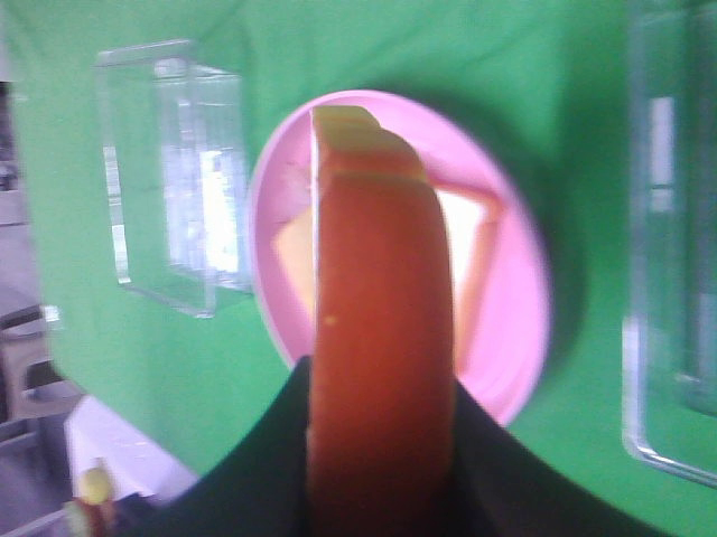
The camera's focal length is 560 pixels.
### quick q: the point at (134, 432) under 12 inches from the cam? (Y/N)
N

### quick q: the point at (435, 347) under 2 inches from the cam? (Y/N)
N

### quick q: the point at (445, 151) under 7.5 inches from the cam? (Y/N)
N

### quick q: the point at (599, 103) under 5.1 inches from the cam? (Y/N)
N

